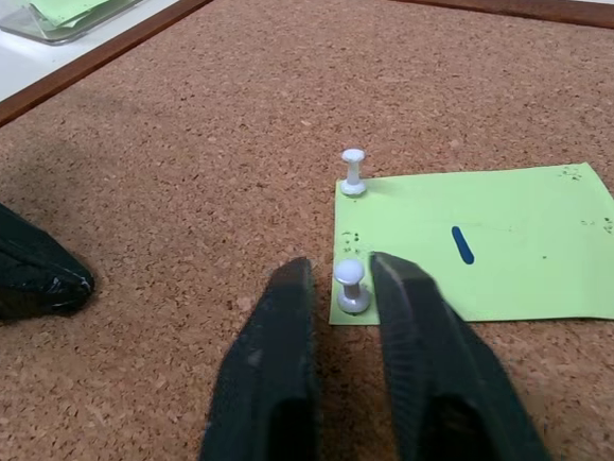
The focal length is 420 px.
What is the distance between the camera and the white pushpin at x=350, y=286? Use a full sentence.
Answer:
Relative to the camera, the white pushpin at x=350, y=286 sits at a depth of 9.5 cm.
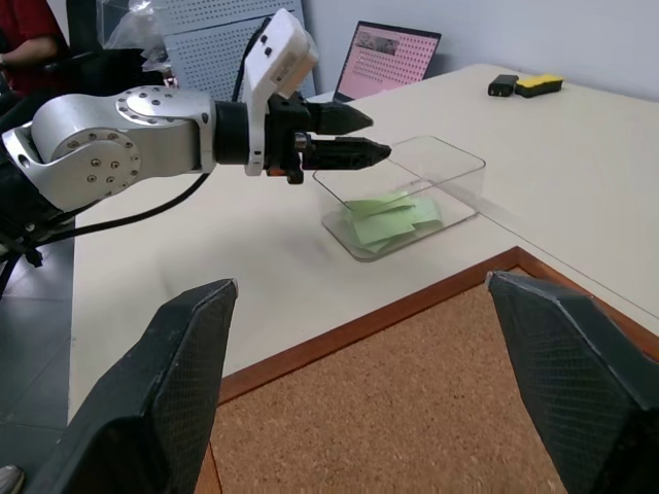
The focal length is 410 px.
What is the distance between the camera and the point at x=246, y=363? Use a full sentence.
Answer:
Relative to the camera, the point at x=246, y=363 sits at a depth of 29.0 cm.
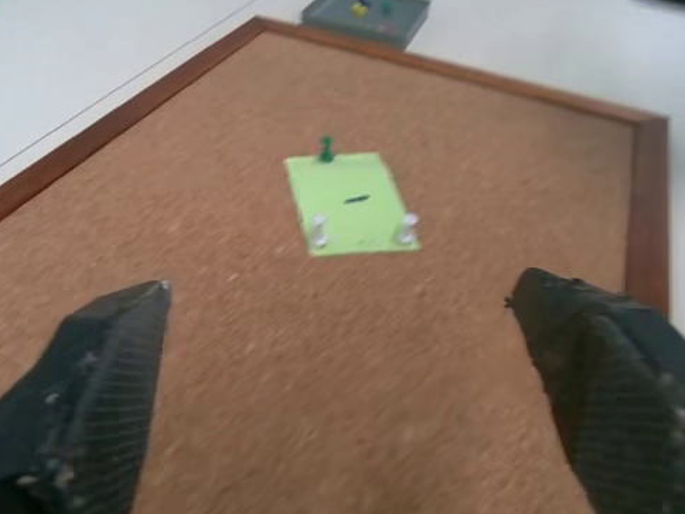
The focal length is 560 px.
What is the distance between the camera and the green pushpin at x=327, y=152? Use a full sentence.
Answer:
Relative to the camera, the green pushpin at x=327, y=152 sits at a depth of 29.4 cm.
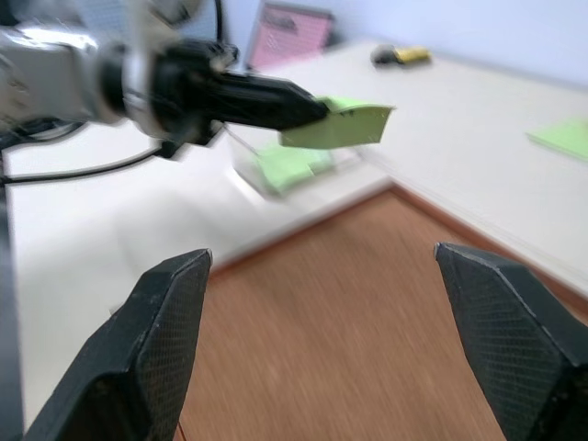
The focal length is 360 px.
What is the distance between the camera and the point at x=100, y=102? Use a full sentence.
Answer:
Relative to the camera, the point at x=100, y=102 sits at a depth of 21.9 cm.
